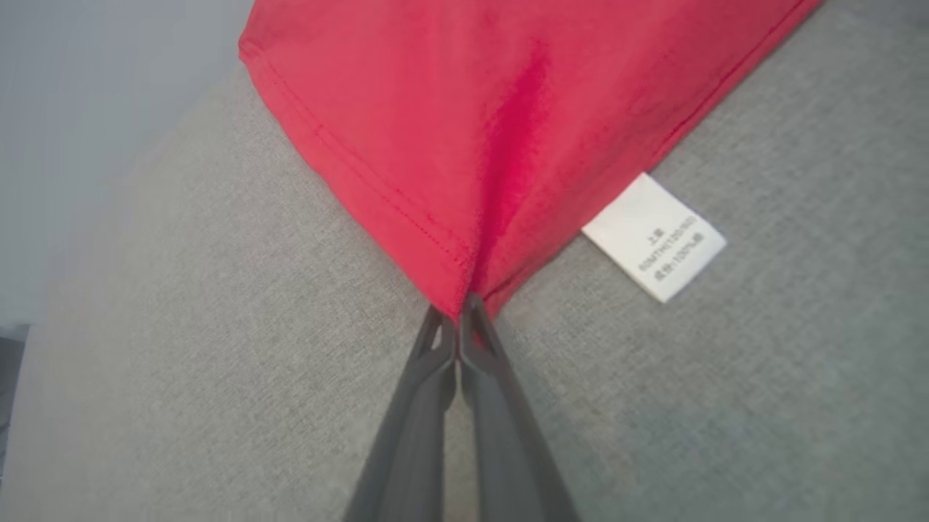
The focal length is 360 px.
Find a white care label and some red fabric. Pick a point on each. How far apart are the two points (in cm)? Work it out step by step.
White care label: at (649, 233), depth ≈ 10.3 cm
Red fabric: at (508, 160), depth ≈ 11.6 cm
Gap across the image ≈ 4.7 cm
Depth gap = 11.6 − 10.3 = 1.3 cm
Straight-line distance = √(gap across the image² + depth gap²) = √(4.7² + 1.3²) = 4.9 cm
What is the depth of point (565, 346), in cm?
10.2
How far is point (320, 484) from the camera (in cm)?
11.1
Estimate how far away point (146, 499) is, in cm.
13.3
